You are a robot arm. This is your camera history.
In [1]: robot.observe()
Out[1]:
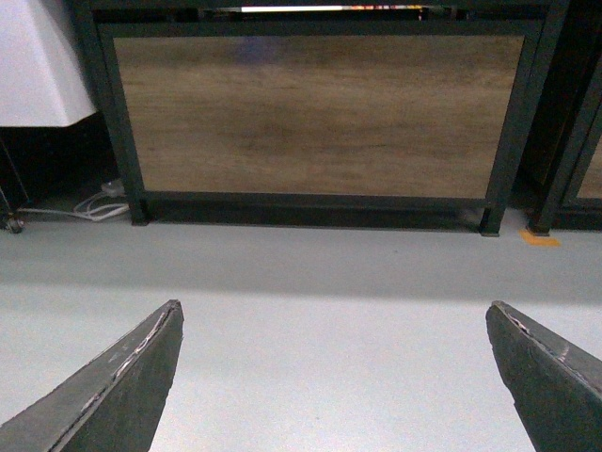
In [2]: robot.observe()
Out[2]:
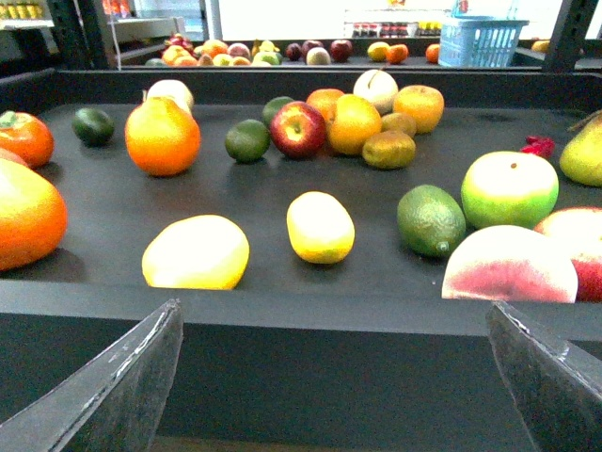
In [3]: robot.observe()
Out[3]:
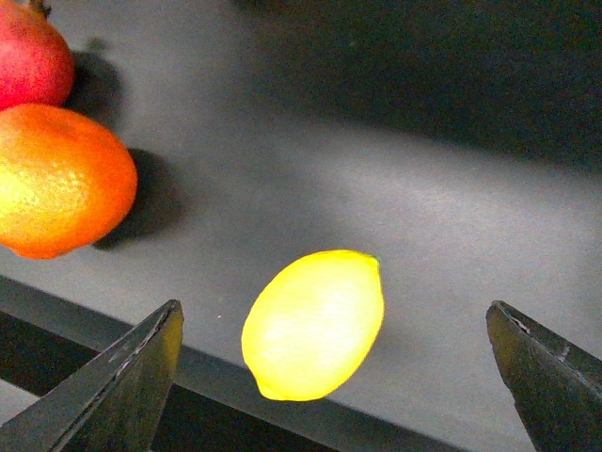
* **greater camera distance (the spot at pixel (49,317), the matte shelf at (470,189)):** the spot at pixel (49,317)
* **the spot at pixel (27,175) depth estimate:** 19.3 centimetres
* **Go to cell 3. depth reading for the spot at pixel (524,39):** 22.7 centimetres
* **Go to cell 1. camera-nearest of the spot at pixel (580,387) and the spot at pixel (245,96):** the spot at pixel (580,387)
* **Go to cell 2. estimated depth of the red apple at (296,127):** 55.2 centimetres
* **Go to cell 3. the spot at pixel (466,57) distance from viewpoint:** 23.3 centimetres
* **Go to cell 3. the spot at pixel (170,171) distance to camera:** 26.6 centimetres
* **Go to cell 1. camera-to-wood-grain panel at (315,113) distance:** 94.8 centimetres
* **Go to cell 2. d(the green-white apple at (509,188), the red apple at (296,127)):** 31.1 centimetres
